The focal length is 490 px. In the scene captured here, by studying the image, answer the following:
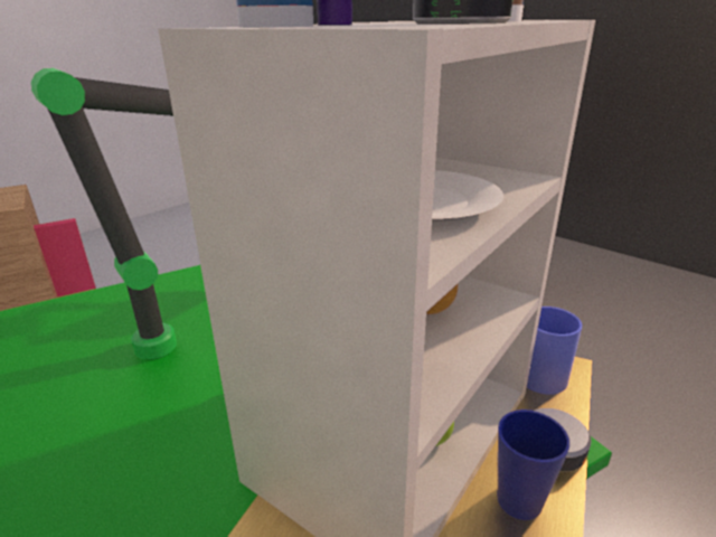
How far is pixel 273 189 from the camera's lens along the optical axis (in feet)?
1.217

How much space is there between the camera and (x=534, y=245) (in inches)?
24.76

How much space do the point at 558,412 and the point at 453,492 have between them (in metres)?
0.198

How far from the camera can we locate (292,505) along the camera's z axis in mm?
553

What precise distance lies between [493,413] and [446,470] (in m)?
0.127

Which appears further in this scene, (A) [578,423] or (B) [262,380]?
(A) [578,423]

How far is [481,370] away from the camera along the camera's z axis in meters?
0.519

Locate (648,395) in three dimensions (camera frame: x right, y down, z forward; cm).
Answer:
(118.4, 51.8, 198.7)

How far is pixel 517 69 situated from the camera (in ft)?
1.838

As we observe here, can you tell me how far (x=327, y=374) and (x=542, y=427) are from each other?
0.977ft

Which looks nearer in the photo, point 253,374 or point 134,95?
point 253,374

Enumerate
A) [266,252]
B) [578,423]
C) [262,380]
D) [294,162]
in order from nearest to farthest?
[294,162] → [266,252] → [262,380] → [578,423]

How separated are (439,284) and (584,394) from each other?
51.8 cm

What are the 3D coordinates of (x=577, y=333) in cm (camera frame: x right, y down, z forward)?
(31.9, 9.5, 70.8)

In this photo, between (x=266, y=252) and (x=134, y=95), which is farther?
(x=134, y=95)

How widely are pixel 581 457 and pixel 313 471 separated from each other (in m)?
0.345

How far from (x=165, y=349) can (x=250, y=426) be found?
36.8cm

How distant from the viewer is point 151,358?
2.736ft

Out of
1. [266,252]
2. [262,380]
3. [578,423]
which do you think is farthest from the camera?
[578,423]

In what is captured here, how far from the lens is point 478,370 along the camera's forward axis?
20.45 inches

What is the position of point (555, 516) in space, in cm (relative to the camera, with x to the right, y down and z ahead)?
(23.0, 28.9, 56.7)

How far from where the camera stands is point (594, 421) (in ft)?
6.120

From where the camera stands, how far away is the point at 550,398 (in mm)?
740
